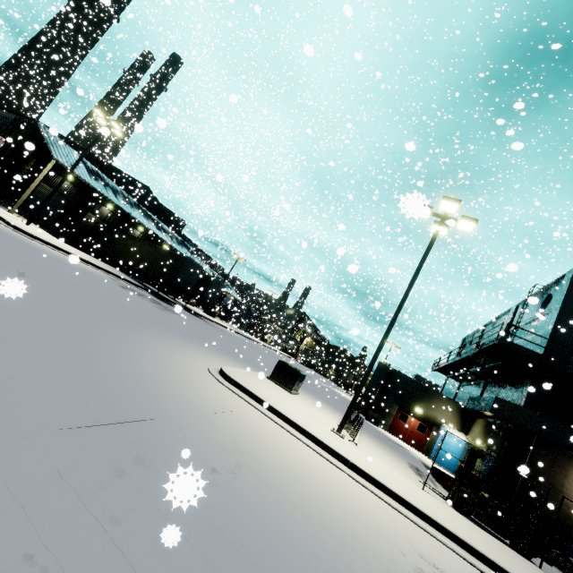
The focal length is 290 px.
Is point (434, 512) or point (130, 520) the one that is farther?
point (434, 512)

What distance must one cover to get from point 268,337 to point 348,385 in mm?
22563

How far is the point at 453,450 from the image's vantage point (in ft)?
70.0

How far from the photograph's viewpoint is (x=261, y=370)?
60.3 ft

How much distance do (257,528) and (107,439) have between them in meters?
2.13

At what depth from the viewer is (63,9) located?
11.8 meters

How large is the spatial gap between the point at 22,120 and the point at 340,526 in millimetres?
38104

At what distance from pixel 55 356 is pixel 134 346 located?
10.6 feet

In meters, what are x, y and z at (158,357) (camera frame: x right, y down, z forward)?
(-3.65, 2.02, 8.15)

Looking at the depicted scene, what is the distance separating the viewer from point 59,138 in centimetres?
2716

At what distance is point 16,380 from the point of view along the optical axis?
3660mm

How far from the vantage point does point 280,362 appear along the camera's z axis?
1427 cm

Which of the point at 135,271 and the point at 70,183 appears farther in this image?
the point at 135,271

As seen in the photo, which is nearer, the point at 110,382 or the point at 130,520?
the point at 130,520

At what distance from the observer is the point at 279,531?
12.1ft

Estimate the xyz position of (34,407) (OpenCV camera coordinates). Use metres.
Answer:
(-2.95, 1.42, 3.35)

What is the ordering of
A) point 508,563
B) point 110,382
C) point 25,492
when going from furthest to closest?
1. point 508,563
2. point 110,382
3. point 25,492

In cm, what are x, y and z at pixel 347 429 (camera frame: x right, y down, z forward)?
(245, 571, 1146)

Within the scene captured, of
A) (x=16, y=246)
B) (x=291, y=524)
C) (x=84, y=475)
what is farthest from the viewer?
(x=16, y=246)

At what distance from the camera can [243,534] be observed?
3273 mm

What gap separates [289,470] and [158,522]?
345 centimetres

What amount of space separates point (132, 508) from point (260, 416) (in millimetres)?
5674

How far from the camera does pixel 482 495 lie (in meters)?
15.5
